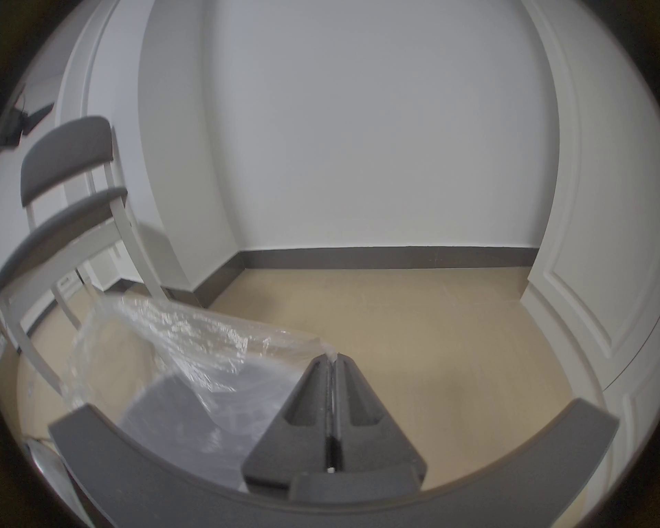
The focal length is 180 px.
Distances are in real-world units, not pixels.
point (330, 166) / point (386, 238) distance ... 301 mm
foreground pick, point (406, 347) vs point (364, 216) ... Point (406, 347)
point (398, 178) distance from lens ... 496 mm
